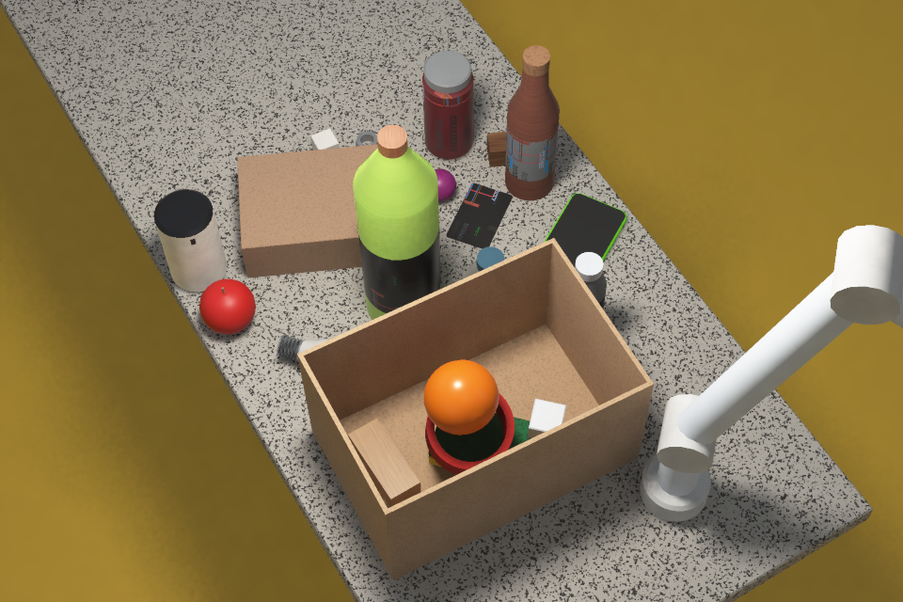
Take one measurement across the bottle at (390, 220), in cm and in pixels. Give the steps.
Actual size ≈ 8.5 cm
Opposite edges: (358, 224), (438, 216)
Size in the image = √((438 − 358)² + (224 − 216)²) = 80 px
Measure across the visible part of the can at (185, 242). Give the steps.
Actual size ≈ 6.5 cm
Opposite edges: (163, 249), (218, 232)
Size in the image = √((218 − 163)² + (249 − 232)²) = 58 px
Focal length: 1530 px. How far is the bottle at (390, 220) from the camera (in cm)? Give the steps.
Distance = focal length × actual size ÷ size in the image = 1530 × 8.5 ÷ 80 = 162.6 cm
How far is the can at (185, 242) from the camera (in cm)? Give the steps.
Distance = focal length × actual size ÷ size in the image = 1530 × 6.5 ÷ 58 = 171.5 cm
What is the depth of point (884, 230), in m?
1.222
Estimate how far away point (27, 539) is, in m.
2.406
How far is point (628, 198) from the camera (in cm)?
274.1
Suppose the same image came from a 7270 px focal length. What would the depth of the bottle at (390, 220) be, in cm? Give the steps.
Distance = focal length × actual size ÷ size in the image = 7270 × 8.5 ÷ 80 = 772.4 cm
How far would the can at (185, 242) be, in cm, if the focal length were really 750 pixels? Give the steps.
Distance = focal length × actual size ÷ size in the image = 750 × 6.5 ÷ 58 = 84.1 cm
